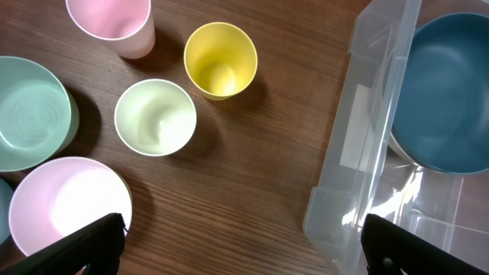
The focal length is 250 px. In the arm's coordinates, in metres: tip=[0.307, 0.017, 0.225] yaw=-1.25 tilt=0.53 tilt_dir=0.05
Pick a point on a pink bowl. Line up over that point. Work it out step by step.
Pink bowl: at (72, 191)
Where the gripper would land: (215, 172)
Offset right in the image ~ -0.176 m
Offset up in the image ~ -0.023 m
Image right, in the arm's axes = (cos(yaw), sin(yaw)) = (cos(-1.25), sin(-1.25)) = (0.315, -0.949)
Image up, in the arm's axes = (-sin(yaw), cos(yaw)) = (0.949, 0.315)
Move = offset right * image right + offset up * image up = -0.176 * (0.315, -0.949) + (-0.023) * (0.949, 0.315) = (-0.077, 0.160) m
Goal = tip + move = (0.307, 0.017) + (-0.077, 0.160) = (0.230, 0.177) m
Distance to move = sqrt((-0.077)**2 + 0.160**2) = 0.178 m
Lined up to begin with (within 0.02 m)? 0.178 >= 0.02, so no
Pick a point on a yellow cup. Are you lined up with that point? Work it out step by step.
Yellow cup: at (221, 58)
Where the gripper would land: (215, 172)
Offset right in the image ~ 0.004 m
Offset up in the image ~ 0.152 m
Image right, in the arm's axes = (cos(yaw), sin(yaw)) = (cos(-1.25), sin(-1.25)) = (0.315, -0.949)
Image up, in the arm's axes = (-sin(yaw), cos(yaw)) = (0.949, 0.315)
Move = offset right * image right + offset up * image up = 0.004 * (0.315, -0.949) + 0.152 * (0.949, 0.315) = (0.146, 0.044) m
Goal = tip + move = (0.307, 0.017) + (0.146, 0.044) = (0.453, 0.061) m
Distance to move = sqrt(0.146**2 + 0.044**2) = 0.152 m
Lined up (within 0.02 m)? 0.152 >= 0.02, so no
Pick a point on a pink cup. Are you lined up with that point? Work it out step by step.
Pink cup: at (116, 20)
Where the gripper would land: (215, 172)
Offset right in the image ~ -0.132 m
Offset up in the image ~ 0.196 m
Image right, in the arm's axes = (cos(yaw), sin(yaw)) = (cos(-1.25), sin(-1.25)) = (0.315, -0.949)
Image up, in the arm's axes = (-sin(yaw), cos(yaw)) = (0.949, 0.315)
Move = offset right * image right + offset up * image up = -0.132 * (0.315, -0.949) + 0.196 * (0.949, 0.315) = (0.144, 0.187) m
Goal = tip + move = (0.307, 0.017) + (0.144, 0.187) = (0.451, 0.204) m
Distance to move = sqrt(0.144**2 + 0.187**2) = 0.236 m
Lined up (within 0.02 m)? 0.236 >= 0.02, so no
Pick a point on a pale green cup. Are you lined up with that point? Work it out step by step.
Pale green cup: at (40, 115)
Where the gripper would land: (215, 172)
Offset right in the image ~ -0.217 m
Offset up in the image ~ 0.070 m
Image right, in the arm's axes = (cos(yaw), sin(yaw)) = (cos(-1.25), sin(-1.25)) = (0.315, -0.949)
Image up, in the arm's axes = (-sin(yaw), cos(yaw)) = (0.949, 0.315)
Move = offset right * image right + offset up * image up = -0.217 * (0.315, -0.949) + 0.070 * (0.949, 0.315) = (-0.002, 0.228) m
Goal = tip + move = (0.307, 0.017) + (-0.002, 0.228) = (0.305, 0.245) m
Distance to move = sqrt((-0.002)**2 + 0.228**2) = 0.228 m
Lined up (within 0.02 m)? 0.228 >= 0.02, so no
